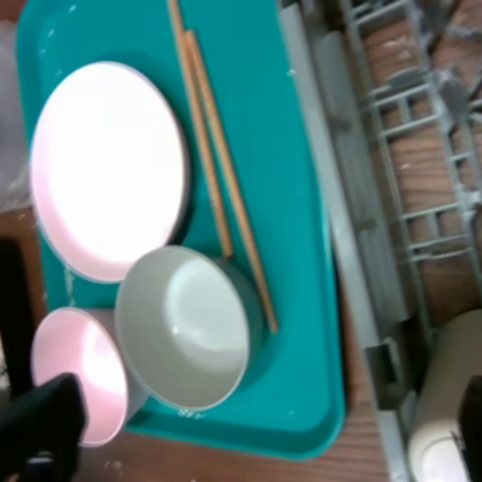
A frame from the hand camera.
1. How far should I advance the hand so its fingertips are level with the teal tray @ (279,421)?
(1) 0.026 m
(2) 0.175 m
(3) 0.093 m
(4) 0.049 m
2
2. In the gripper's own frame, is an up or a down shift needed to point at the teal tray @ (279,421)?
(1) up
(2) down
2
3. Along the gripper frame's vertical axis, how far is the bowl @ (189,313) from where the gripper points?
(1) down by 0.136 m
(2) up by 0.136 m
1
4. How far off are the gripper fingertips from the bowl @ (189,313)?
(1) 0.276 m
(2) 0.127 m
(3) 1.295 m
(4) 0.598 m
1
